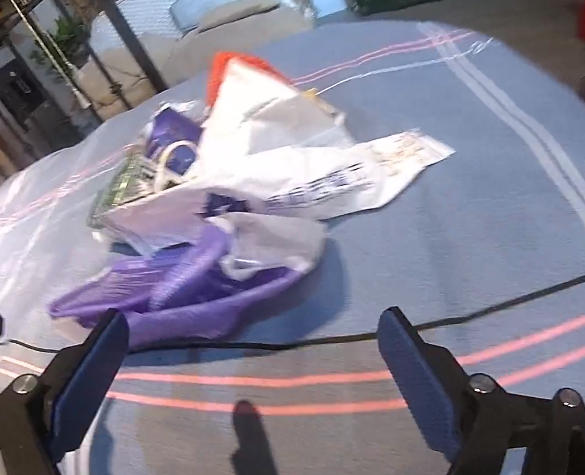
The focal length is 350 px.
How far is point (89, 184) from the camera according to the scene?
0.447 metres

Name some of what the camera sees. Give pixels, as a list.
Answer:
- thin black cable (480, 315)

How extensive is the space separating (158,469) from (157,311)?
83 millimetres

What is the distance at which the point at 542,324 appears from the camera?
0.400ft

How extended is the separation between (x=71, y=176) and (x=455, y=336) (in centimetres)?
60.1

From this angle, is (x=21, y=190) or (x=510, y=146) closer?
(x=510, y=146)

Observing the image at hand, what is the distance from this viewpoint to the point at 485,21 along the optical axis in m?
1.392

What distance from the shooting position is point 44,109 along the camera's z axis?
4.763ft

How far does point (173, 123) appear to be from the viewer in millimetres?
251

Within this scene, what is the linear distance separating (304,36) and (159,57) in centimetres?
131.9

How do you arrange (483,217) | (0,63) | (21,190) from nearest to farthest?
(483,217) → (21,190) → (0,63)

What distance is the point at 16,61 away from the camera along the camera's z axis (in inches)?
49.72

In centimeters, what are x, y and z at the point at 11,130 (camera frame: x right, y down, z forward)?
(-116.9, -44.4, 107.2)

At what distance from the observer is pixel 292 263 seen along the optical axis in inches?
5.92

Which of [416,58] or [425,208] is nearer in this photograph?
[425,208]

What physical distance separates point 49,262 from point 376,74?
43.2 centimetres

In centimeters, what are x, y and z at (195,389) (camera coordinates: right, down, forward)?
(-4.8, 7.8, 16.2)

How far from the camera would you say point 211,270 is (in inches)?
5.56
